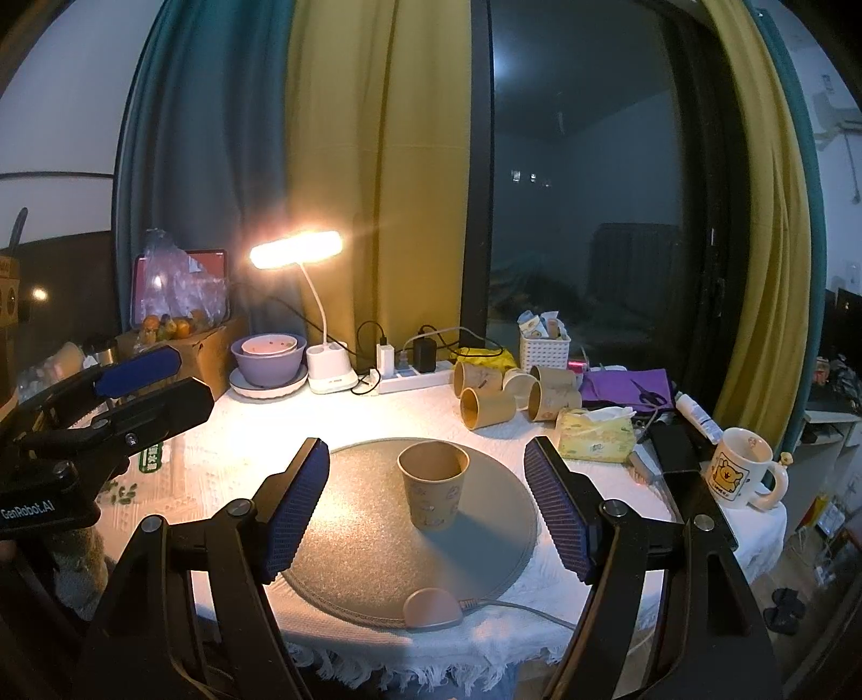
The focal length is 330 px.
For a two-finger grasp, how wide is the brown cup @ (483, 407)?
That'd be about 5.8 cm.
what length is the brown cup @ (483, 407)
It's 9.7 cm long.
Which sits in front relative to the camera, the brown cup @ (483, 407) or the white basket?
I'd say the brown cup.
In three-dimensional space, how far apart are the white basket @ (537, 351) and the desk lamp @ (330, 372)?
Approximately 43.1 cm.
